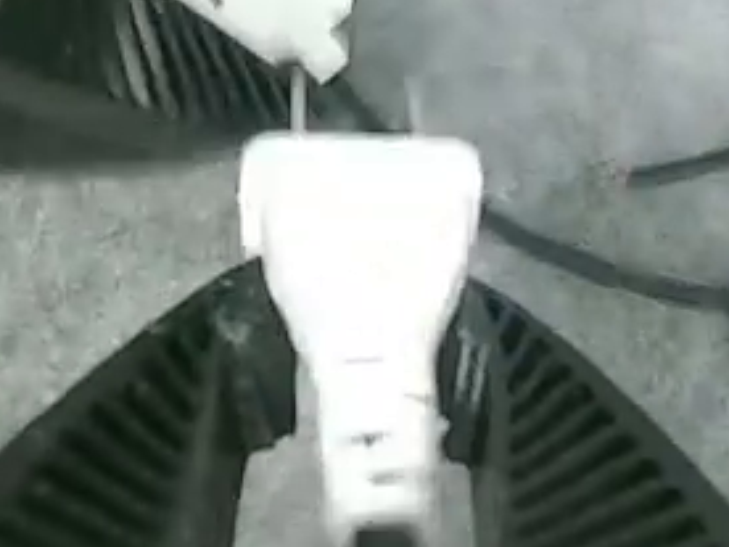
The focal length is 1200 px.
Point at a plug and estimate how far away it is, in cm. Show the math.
Location: (360, 225)
Endpoints: (360, 136), (360, 527)
Size in the image = 527 - 136 = 391 px
Physical size ≈ 4.2 cm
Depth = focal length × physical size / size in the image = 1200 × 4.2 / 391 = 12.9 cm
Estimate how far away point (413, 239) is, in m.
0.129
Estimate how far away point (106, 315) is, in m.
0.230
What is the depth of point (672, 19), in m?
0.261
